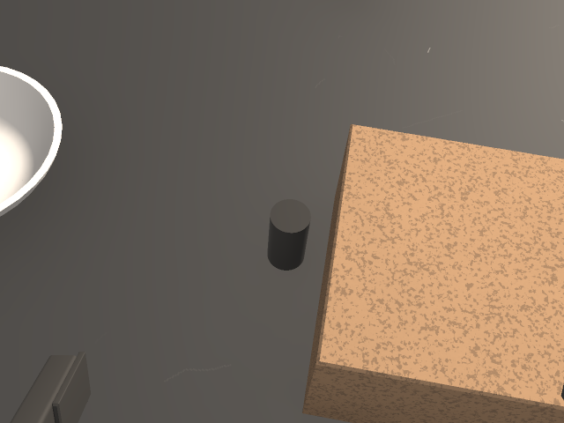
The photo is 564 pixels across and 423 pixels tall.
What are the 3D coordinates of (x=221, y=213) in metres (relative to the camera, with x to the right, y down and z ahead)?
(-0.025, 0.001, 0.251)

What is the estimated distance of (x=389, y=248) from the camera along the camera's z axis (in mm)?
190

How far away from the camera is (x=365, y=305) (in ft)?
0.59

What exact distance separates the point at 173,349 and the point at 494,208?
12.2cm

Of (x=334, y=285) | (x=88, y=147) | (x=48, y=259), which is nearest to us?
(x=334, y=285)

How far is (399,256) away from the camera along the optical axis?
0.620ft

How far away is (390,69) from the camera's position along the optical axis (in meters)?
0.31

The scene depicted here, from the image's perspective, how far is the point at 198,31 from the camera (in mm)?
316

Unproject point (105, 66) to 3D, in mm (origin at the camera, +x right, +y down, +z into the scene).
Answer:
(-86, -71, 297)

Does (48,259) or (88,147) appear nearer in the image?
(48,259)

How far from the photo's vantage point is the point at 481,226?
197 millimetres

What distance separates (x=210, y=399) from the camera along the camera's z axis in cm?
20.7

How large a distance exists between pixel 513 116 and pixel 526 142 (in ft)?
0.05

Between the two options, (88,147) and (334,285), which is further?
(88,147)

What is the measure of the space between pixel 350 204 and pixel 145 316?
87 mm

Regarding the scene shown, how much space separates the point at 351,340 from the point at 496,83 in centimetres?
19.0

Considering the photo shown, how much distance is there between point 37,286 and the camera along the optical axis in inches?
8.96
